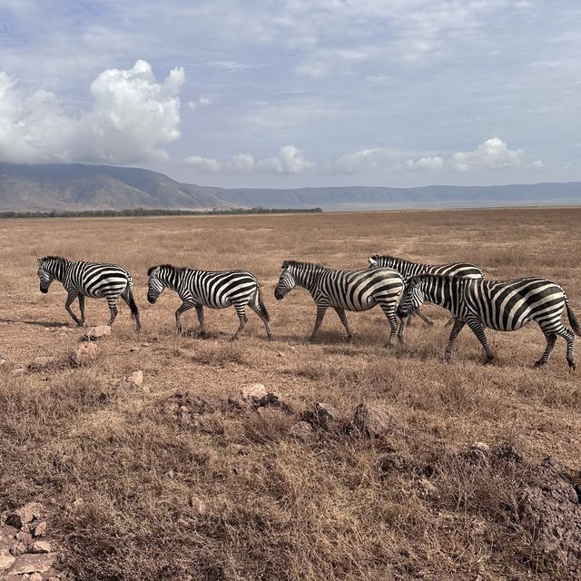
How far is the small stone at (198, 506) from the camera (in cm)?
379.7
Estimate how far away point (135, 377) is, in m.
6.63
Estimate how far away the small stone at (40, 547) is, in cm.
347.3
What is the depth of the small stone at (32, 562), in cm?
336.5
